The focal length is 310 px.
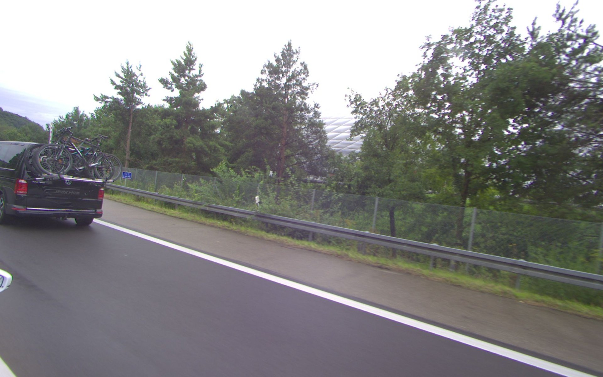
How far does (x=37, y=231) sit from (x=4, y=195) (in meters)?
0.85

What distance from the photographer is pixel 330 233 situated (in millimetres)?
9930

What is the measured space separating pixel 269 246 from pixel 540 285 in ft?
23.2

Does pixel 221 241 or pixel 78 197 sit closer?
pixel 78 197

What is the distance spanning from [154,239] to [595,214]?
12.8 meters

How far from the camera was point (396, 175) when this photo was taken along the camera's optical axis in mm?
17807

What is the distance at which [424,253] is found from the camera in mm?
8353

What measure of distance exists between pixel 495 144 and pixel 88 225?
14.7 m

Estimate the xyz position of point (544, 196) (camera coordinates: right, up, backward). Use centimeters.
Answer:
(876, 3, -1123)

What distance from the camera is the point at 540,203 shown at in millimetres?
11052

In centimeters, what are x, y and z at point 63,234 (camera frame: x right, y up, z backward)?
(-517, -78, -670)

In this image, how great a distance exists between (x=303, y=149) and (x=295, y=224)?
290 inches

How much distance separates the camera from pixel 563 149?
9.79 m

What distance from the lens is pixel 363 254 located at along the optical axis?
9651 millimetres

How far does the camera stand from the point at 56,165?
6.14 meters

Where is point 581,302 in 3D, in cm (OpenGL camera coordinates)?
(618, -226, -688)

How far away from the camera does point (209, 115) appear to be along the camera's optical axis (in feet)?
77.0

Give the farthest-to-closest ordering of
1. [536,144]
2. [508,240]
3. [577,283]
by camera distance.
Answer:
1. [508,240]
2. [536,144]
3. [577,283]

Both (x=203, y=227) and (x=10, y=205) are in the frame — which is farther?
(x=203, y=227)

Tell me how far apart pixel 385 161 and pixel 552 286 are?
13.0m

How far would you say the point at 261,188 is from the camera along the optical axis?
13.5 meters

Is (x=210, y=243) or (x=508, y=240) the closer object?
(x=210, y=243)

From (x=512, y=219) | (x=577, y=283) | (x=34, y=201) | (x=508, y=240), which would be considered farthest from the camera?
(x=508, y=240)
